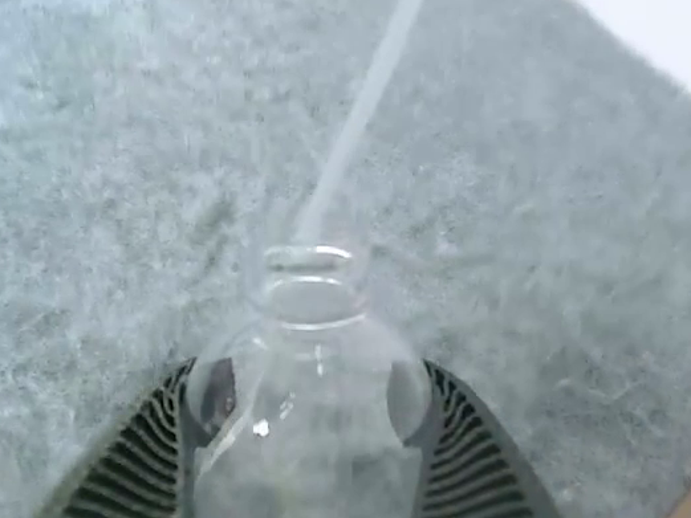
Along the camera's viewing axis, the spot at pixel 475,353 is 24.5 centimetres out.
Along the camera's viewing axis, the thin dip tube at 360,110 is 31.1 centimetres out.
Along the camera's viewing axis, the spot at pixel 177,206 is 26.1 centimetres out.
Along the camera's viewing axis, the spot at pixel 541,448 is 22.7 centimetres out.
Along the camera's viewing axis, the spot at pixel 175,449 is 9.9 centimetres out.
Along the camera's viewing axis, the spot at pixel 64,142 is 27.0 centimetres out.
